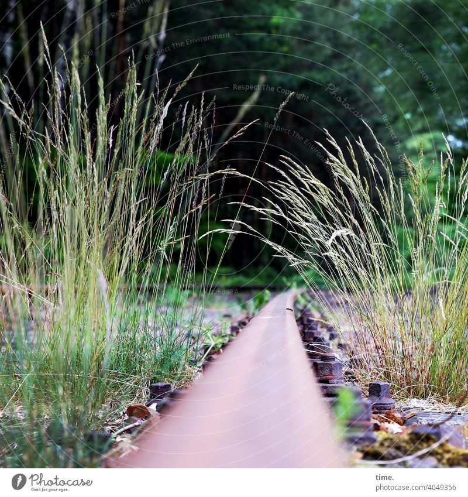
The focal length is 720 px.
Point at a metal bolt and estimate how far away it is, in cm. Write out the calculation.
Location: (380, 396)
Edges: (375, 381), (385, 411)
Size in the image = √((385 − 375)² + (411 − 381)²) = 32 px
Physical size ≈ 5.5 cm
Depth = focal length × physical size ÷ size in the image = 720 × 5.5 ÷ 32 = 123.8 cm
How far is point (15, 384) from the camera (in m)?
1.325
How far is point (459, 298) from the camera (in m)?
1.412
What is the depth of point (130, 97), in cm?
133.2
